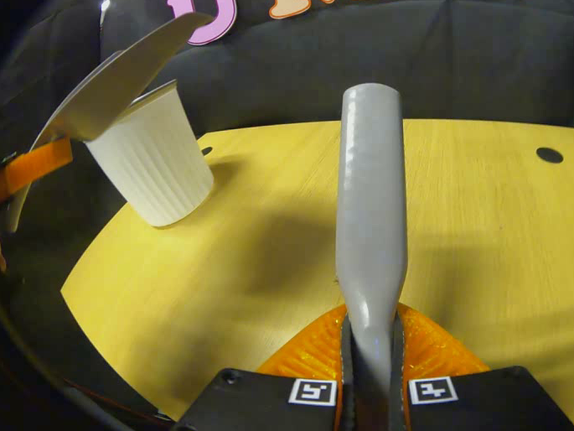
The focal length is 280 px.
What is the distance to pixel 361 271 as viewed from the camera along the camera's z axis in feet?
0.350

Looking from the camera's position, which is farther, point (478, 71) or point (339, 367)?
point (478, 71)

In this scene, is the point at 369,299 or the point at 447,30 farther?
the point at 447,30

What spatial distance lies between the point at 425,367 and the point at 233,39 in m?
0.619

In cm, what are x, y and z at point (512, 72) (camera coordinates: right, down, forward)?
(36.3, -28.5, 27.2)

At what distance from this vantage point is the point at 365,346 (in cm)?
10.0

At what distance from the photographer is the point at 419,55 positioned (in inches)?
13.29

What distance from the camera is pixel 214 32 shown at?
0.435 meters

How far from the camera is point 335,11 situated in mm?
331

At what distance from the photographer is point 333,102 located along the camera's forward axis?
0.472 meters

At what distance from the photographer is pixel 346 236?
0.112m

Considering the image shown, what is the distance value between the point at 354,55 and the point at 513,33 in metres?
0.297

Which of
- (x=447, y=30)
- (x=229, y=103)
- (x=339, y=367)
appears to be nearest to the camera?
(x=339, y=367)

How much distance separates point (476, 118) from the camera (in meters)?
0.368

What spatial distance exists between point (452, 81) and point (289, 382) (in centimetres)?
50.5

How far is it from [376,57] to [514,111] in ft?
0.935

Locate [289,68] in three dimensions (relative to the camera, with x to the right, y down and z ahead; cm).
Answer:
(-1.7, -31.9, 45.4)

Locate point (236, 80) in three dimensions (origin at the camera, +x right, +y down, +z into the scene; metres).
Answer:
(-0.133, -0.322, 0.514)

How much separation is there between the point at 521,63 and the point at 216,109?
65.5cm

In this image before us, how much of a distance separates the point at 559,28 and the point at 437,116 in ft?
1.110

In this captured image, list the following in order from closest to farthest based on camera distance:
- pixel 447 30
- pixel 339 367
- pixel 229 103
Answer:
pixel 339 367 → pixel 447 30 → pixel 229 103

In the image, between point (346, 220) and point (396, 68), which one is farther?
point (396, 68)

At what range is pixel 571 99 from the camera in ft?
0.765
